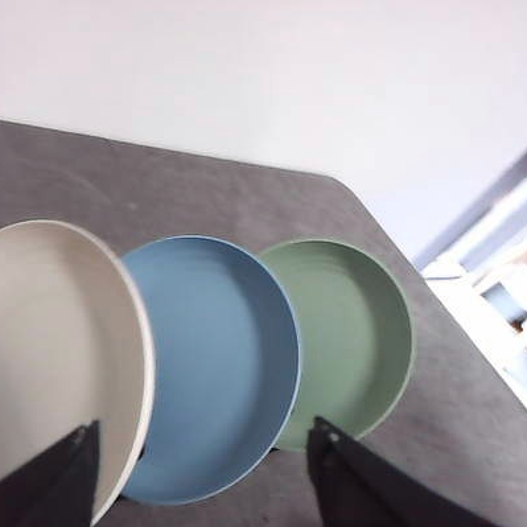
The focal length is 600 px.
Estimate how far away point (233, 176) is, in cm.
92.7
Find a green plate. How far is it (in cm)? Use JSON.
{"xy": [349, 304], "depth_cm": 55.3}
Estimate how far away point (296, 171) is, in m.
1.075
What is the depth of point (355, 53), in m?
0.884
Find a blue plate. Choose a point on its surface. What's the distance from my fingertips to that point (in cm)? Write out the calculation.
Where the fingertips would meet: at (205, 439), depth ≈ 13.3 cm
Blue plate: at (219, 313), depth ≈ 45.6 cm
Forward = object depth - fingertip depth = 45.6 - 13.3 = 32.3 cm
Right of the fingertips ≈ 1.1 cm
Down from the fingertips ≈ -3.0 cm
Straight-line distance = √(forward² + right² + down²) = √(32.3² + 1.1² + (-3.0)²) = 32.5 cm
